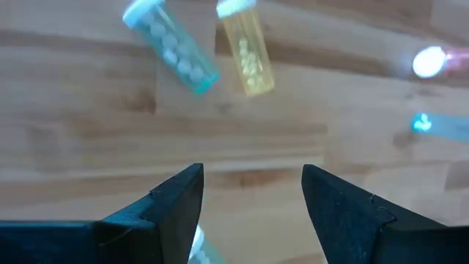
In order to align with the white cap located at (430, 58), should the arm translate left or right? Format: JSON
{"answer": "right"}
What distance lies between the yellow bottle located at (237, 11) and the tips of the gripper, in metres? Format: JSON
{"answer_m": 0.119}
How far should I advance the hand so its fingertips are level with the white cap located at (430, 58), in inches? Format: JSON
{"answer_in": 5.8}
